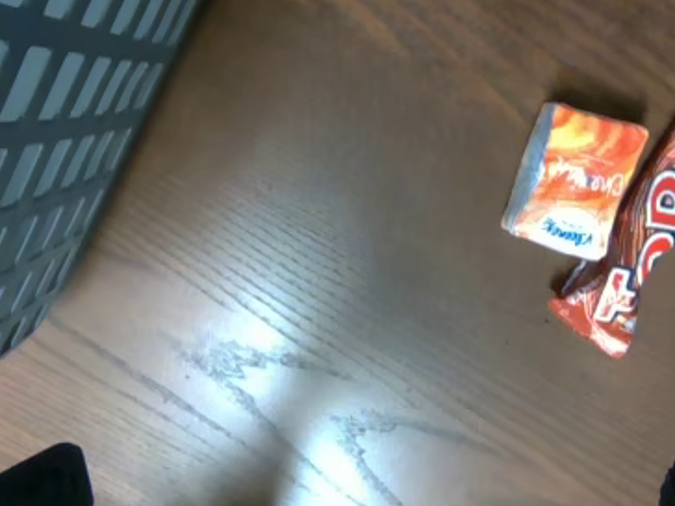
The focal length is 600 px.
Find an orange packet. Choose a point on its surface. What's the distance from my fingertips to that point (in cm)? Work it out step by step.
Where the fingertips would meet: pixel (365, 480), depth ≈ 9.5 cm
Orange packet: pixel (583, 149), depth ≈ 30.9 cm
Forward = object depth - fingertip depth = 30.9 - 9.5 = 21.4 cm
Right of the fingertips ≈ 11.0 cm
Down from the fingertips ≈ -9.4 cm
Straight-line distance = √(forward² + right² + down²) = √(21.4² + 11.0² + (-9.4)²) = 25.8 cm
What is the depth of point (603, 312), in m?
0.332
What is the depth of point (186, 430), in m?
0.397
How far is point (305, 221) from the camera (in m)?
0.360
